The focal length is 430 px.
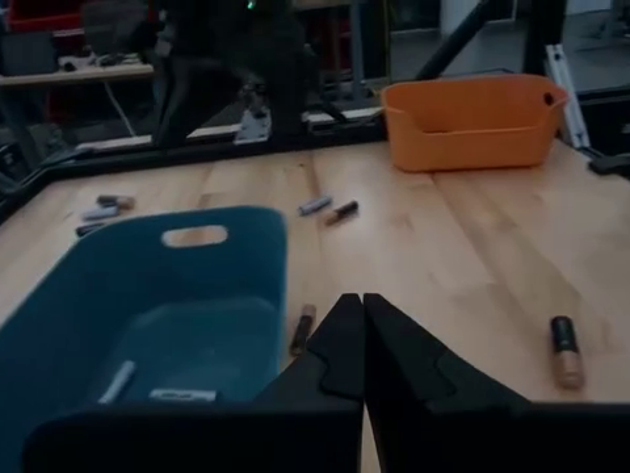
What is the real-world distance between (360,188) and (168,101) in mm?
232

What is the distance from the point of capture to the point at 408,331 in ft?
0.265

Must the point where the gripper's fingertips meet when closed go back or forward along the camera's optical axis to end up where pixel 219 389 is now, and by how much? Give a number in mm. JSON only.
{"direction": "forward", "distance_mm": 154}

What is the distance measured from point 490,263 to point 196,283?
0.773 ft

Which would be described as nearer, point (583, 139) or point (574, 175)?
point (574, 175)

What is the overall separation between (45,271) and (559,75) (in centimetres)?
65.3

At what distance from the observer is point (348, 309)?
93 millimetres

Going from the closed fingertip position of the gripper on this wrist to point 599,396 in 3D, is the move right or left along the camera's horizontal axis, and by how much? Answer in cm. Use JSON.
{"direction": "right", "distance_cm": 14.7}

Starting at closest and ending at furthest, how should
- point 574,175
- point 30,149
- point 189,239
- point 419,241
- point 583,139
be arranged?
1. point 419,241
2. point 189,239
3. point 574,175
4. point 583,139
5. point 30,149

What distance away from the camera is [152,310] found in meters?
0.324

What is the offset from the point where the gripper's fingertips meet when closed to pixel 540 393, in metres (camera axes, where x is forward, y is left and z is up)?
(0.128, -0.117, -0.069)

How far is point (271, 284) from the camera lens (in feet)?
1.036

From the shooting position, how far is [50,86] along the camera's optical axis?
238.0 cm

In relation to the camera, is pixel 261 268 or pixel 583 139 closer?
pixel 261 268

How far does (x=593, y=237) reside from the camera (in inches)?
14.34

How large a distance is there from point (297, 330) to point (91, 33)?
10.599ft

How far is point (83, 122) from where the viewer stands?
3.242 metres

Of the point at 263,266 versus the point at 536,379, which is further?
the point at 263,266

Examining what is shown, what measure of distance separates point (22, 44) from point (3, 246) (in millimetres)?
2639

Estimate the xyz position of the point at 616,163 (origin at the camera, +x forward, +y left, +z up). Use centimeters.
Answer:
(46.3, -33.3, 8.0)

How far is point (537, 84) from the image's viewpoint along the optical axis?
530 mm

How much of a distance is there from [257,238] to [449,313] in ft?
0.484

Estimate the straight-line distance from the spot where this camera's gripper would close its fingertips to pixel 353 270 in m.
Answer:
0.252

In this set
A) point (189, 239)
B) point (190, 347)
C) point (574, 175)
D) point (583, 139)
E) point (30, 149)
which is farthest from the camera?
point (30, 149)

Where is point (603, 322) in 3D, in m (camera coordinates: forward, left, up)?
(0.278, -0.192, -0.057)

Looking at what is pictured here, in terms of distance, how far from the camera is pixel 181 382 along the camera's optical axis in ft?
0.887

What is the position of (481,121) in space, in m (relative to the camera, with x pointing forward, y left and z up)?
(0.584, -0.229, 0.158)
